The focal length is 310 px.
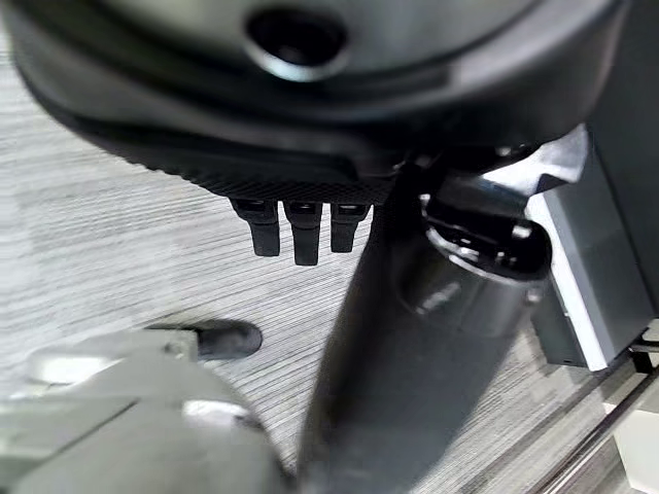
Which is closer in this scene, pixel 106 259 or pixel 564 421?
pixel 106 259

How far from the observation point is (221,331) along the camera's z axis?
21.67 inches

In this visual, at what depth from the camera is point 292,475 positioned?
152 mm

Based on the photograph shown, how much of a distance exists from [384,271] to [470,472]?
0.893 m

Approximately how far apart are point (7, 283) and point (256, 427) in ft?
1.971

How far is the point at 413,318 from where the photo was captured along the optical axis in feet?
0.253

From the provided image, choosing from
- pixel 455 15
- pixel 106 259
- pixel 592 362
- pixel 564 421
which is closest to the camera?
pixel 455 15

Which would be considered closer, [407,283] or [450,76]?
[450,76]

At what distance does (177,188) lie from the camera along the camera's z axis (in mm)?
607

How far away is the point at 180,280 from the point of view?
1.934ft

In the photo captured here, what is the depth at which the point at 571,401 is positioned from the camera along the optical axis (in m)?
0.897

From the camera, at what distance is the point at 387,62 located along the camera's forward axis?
4.5 cm

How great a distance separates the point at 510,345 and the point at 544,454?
1.032 metres

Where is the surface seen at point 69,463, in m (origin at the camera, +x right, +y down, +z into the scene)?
(-0.107, 0.080, 0.120)

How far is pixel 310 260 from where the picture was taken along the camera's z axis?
199 mm

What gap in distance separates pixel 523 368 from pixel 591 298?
0.830 ft

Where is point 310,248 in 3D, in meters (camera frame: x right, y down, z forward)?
(-0.020, -0.006, 0.183)

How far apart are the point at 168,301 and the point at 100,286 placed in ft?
0.359

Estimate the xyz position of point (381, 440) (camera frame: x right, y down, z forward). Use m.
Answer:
(0.011, 0.056, 0.096)

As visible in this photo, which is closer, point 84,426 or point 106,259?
point 84,426

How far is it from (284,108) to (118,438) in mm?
162

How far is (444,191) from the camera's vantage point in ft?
0.235

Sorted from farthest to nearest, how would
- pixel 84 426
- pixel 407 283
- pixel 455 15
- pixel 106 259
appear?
pixel 106 259 > pixel 84 426 > pixel 407 283 > pixel 455 15
